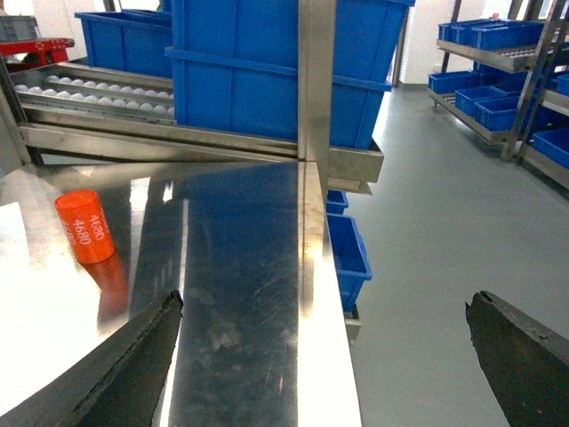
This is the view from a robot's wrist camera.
- How much farther forward along the gripper's axis is the capacitor @ (84, 226) than the fingertips in cm?
- 28.2 cm
- Is the capacitor @ (84, 226) found on the right side of the jaws from the camera's view?
- No
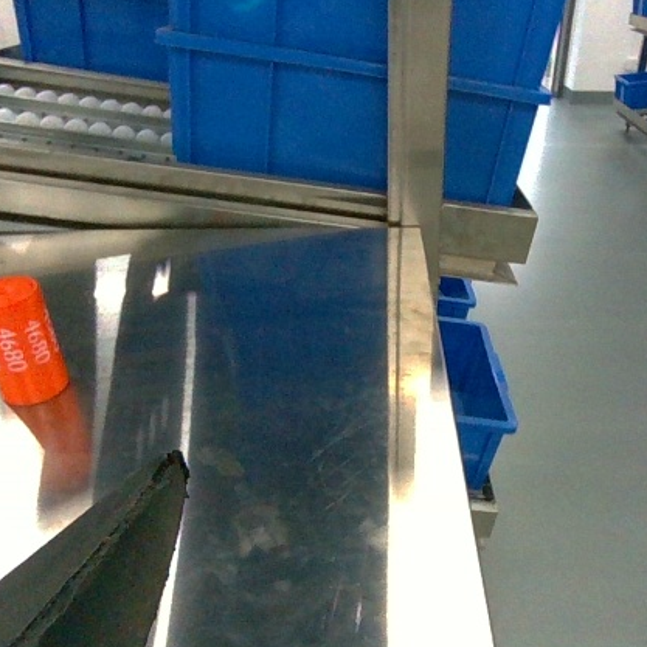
- How much farther forward along the gripper's axis is the capacitor @ (17, 339) than the fingertips in cm?
- 28.3 cm
- Is the capacitor @ (17, 339) found on the right side of the jaws from the camera's view?
- No
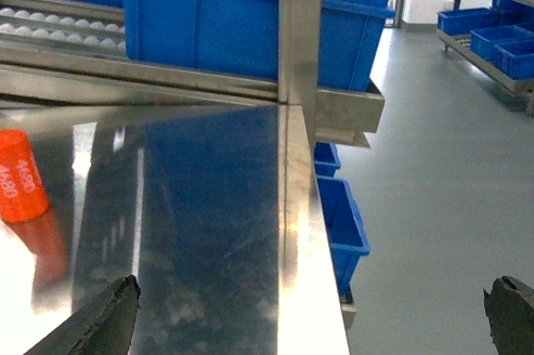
- How much farther forward along the gripper's axis is the capacitor @ (12, 175) than the fingertips in cm?
- 28.2 cm
- Is the capacitor @ (12, 175) found on the right side of the jaws from the camera's view?
- No
